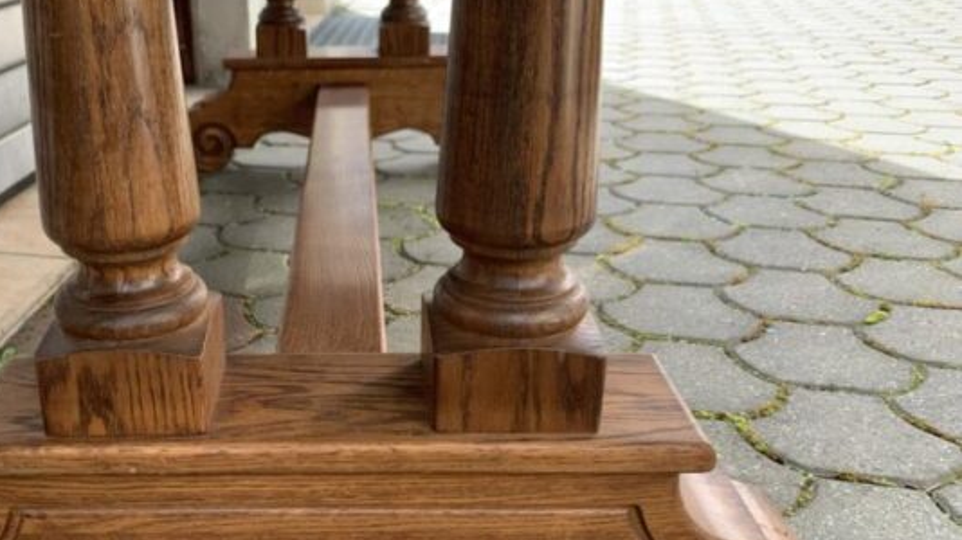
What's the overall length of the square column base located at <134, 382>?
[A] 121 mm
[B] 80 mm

A

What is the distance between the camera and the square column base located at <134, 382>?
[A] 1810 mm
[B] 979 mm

B

